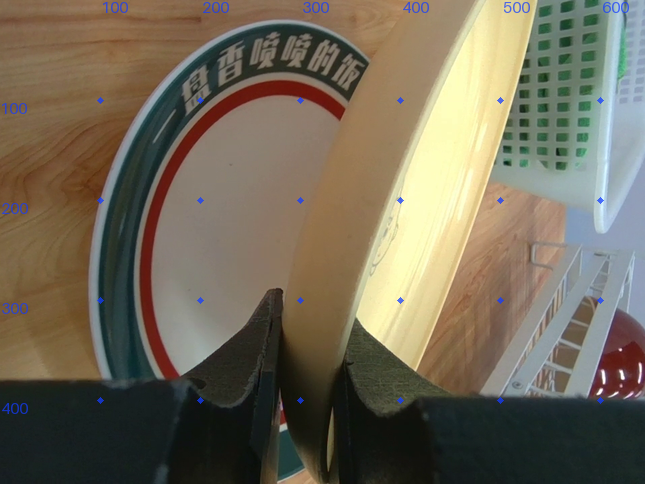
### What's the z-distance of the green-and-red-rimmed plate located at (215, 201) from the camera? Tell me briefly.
17.6 centimetres from the camera.

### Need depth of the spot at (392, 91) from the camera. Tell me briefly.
Looks like 8.8 centimetres.

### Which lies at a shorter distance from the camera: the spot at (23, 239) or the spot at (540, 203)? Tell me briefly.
That's the spot at (23, 239).

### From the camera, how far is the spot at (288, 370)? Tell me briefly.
I'd say 10.0 centimetres.

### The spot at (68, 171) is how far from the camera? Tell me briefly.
13.4 centimetres, roughly.

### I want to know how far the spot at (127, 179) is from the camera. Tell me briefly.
Depth: 12.7 centimetres.

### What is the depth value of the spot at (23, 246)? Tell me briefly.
Somewhere near 12.6 centimetres.

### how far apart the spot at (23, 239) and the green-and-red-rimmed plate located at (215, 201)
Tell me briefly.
Approximately 6.9 centimetres.

